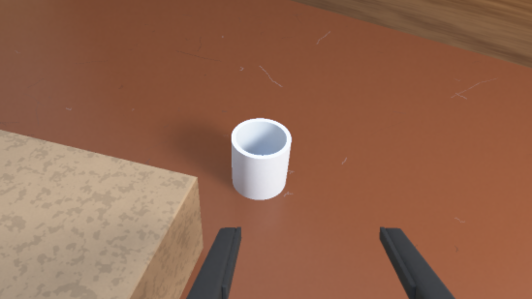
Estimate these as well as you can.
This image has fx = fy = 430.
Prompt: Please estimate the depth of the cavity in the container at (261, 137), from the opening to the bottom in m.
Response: 0.030 meters.

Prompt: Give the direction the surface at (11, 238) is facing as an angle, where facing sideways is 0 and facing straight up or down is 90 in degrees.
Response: 90°.

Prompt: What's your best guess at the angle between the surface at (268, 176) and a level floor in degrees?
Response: 89°.

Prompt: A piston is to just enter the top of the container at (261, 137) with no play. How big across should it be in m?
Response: 0.030 meters.

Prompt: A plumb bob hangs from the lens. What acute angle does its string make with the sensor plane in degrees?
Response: 44°.

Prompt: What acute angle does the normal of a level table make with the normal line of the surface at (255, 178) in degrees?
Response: 89°.

